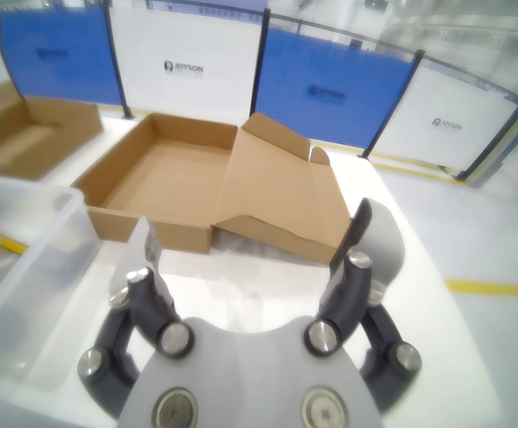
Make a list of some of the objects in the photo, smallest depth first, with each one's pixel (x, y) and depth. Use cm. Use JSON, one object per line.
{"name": "open brown cardboard box", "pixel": [258, 180], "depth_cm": 36.4}
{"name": "white barrier panel", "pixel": [198, 67], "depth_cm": 193.0}
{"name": "blue barrier panel", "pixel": [320, 89], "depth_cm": 200.2}
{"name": "white barrier panel", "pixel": [441, 118], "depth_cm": 213.4}

